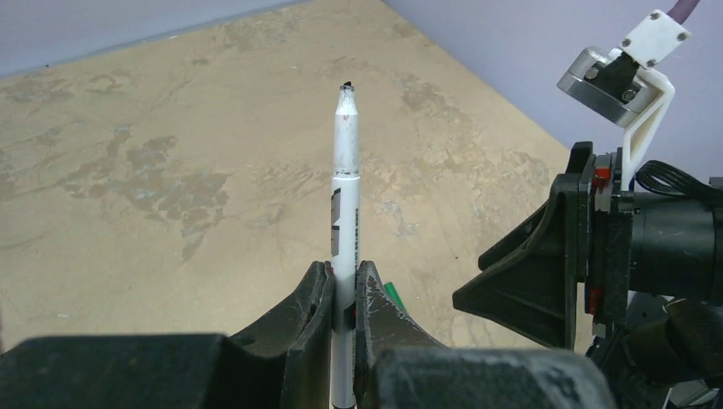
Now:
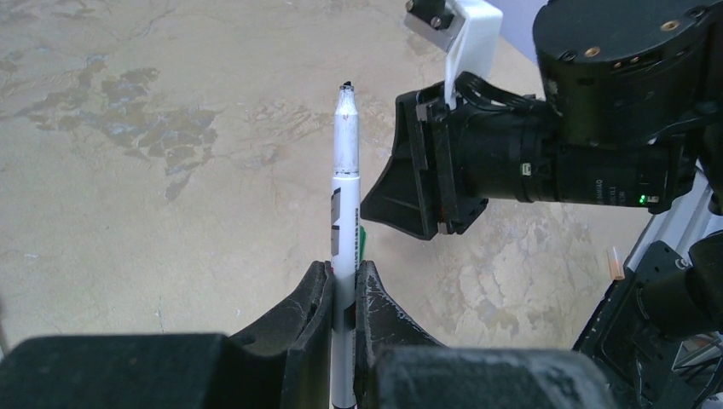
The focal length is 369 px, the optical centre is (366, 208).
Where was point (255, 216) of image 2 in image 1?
[262, 273]
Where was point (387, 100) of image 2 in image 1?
[385, 156]
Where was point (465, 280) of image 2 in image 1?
[456, 330]
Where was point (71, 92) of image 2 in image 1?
[100, 162]
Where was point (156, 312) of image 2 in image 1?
hidden
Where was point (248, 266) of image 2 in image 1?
hidden
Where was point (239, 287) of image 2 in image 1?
hidden
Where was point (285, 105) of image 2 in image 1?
[289, 165]
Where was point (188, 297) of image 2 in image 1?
hidden
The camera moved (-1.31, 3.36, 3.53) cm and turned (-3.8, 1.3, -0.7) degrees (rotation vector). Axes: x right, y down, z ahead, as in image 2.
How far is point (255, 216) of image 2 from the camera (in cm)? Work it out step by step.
In image 1: (262, 273)
Lens distortion: small
With the camera's turn undone = (262, 273) rotated by (3.8, -1.3, 0.7) degrees = (253, 247)
Disparity in y = 247 - 216 = 31 px
Pixels from centre = 247 - 208 = 39 px
Depth = (focal length * move down - pixels from centre * move ahead) / disparity = (369 * 3.36 - 39 * 3.53) / 31 = (1239.84 - 137.67) / 31 = 1102.17 / 31 = 35.6 cm
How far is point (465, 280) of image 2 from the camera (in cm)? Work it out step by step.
In image 1: (456, 330)
Lens distortion: small
With the camera's turn undone = (456, 330) rotated by (3.8, -1.3, 0.7) degrees = (444, 304)
Disparity in y = 304 - 280 = 24 px
Pixels from centre = 304 - 208 = 96 px
Depth = (focal length * move down - pixels from centre * move ahead) / disparity = (369 * 3.36 - 96 * 3.53) / 24 = (1239.84 - 338.88) / 24 = 900.96 / 24 = 37.5 cm
